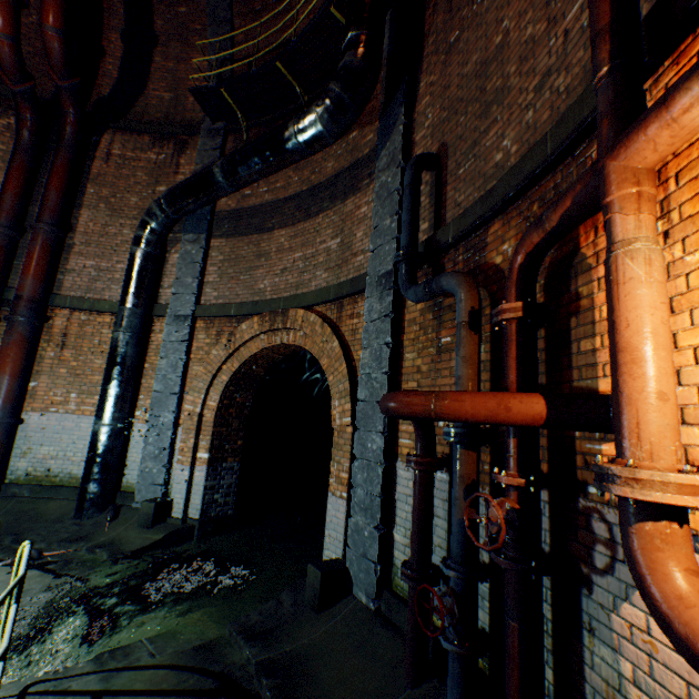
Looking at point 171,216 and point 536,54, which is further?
point 171,216

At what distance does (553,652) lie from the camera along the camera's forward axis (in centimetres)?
228

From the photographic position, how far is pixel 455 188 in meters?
4.29

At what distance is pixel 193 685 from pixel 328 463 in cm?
852

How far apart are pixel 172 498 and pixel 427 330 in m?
6.42

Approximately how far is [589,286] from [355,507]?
378cm

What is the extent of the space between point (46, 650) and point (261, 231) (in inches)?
300

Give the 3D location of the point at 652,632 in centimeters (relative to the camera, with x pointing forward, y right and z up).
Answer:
(170, 146, -137)

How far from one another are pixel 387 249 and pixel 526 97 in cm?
232

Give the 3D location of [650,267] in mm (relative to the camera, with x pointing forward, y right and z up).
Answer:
(1532, 1302, 353)

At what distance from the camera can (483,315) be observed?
3.48 m

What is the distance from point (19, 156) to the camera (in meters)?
8.16

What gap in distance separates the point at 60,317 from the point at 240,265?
4.46 m

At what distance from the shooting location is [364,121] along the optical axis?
22.2 ft

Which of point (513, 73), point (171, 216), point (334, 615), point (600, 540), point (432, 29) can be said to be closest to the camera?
point (600, 540)

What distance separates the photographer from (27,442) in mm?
7843

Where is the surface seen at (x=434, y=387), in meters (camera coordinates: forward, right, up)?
(4.07, 0.97, -0.44)

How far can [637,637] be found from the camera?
1.77 meters

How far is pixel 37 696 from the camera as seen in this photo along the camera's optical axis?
3130mm

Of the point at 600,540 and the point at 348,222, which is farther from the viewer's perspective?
the point at 348,222

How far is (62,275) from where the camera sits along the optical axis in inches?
338

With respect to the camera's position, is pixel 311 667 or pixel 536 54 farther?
pixel 311 667

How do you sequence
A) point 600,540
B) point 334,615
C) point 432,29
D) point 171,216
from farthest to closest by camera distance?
1. point 171,216
2. point 432,29
3. point 334,615
4. point 600,540
